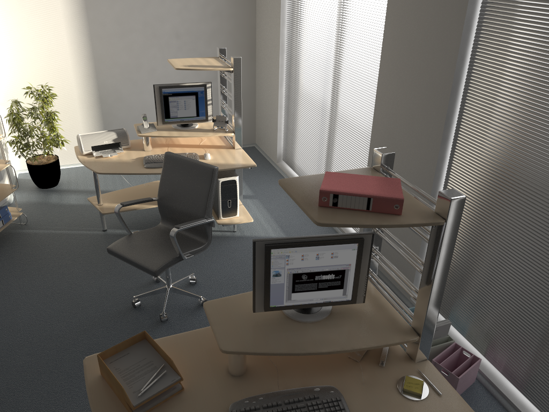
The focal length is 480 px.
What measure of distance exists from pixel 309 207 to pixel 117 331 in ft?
6.87

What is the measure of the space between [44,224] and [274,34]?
316cm

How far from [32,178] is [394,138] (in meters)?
3.91

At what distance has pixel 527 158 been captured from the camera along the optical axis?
253 cm

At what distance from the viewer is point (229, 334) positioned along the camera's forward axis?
2.06m

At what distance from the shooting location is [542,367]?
2.64 meters

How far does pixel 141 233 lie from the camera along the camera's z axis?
137 inches

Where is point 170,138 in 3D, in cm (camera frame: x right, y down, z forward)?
(-103, -67, 467)

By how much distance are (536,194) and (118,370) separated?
2226 millimetres

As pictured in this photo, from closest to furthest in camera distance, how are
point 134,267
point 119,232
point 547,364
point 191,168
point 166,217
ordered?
point 547,364 < point 191,168 < point 166,217 < point 134,267 < point 119,232

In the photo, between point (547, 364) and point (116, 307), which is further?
point (116, 307)

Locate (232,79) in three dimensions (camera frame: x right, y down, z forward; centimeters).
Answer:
(-37, -111, 418)

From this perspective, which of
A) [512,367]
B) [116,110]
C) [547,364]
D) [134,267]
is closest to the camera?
[547,364]

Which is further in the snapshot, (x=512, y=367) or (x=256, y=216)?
(x=256, y=216)

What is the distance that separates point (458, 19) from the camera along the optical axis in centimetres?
274

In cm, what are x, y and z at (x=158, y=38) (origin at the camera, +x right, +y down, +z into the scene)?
(-135, -194, 553)

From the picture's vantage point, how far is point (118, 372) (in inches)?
77.7

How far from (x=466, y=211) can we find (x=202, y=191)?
1754 mm

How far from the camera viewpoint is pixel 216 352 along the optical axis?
218 centimetres

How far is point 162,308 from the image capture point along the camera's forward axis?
354cm

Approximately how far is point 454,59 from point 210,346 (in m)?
2.13

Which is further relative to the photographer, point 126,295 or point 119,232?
point 119,232

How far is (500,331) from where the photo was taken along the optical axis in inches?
114
